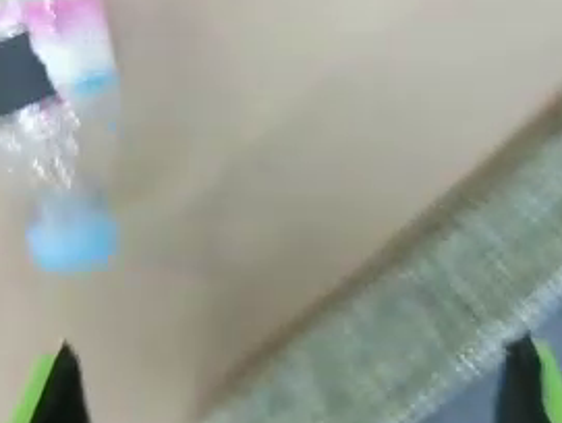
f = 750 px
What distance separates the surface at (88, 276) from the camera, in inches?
11.7 inches
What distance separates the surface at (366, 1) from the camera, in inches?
10.5 inches
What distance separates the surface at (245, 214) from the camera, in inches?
11.4 inches
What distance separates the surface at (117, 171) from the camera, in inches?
11.2 inches
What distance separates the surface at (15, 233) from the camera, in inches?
11.5 inches
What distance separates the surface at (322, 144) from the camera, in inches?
11.1 inches
